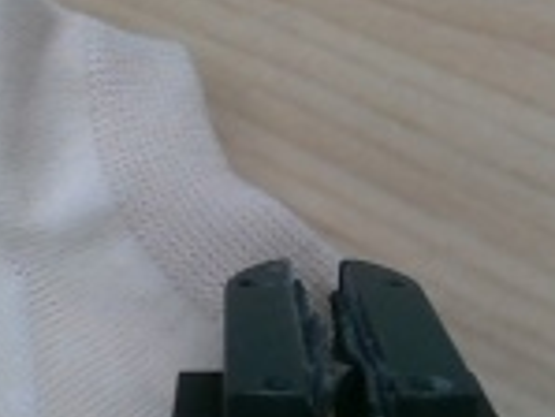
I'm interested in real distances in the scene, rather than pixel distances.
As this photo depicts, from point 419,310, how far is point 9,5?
0.071 m

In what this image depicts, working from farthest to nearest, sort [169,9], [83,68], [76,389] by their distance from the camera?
1. [169,9]
2. [83,68]
3. [76,389]

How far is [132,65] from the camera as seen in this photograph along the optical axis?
0.389 feet

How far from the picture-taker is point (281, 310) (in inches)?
3.43

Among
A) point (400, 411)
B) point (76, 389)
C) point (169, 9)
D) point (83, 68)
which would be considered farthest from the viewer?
point (169, 9)

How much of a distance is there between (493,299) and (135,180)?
5.5 centimetres

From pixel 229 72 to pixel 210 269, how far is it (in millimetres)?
59

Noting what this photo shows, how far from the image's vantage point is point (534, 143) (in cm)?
13.9

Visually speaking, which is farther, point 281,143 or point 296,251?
point 281,143

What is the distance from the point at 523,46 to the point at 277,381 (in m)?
0.101

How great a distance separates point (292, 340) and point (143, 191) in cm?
3.7

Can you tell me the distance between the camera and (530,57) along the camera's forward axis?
0.151m

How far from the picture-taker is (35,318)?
0.326ft

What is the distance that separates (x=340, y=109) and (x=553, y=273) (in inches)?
1.82

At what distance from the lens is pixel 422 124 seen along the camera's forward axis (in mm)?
142

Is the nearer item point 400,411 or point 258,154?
point 400,411

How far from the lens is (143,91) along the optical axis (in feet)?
0.383

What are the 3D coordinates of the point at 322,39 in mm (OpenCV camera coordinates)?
(8, -32, 157)

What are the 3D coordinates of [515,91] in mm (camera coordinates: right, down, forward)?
(42, -20, 146)

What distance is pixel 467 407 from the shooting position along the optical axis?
72 mm

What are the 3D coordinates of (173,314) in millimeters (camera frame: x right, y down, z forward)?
(-13, 14, 102)

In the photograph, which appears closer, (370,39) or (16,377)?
(16,377)

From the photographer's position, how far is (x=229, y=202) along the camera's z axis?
0.108 m
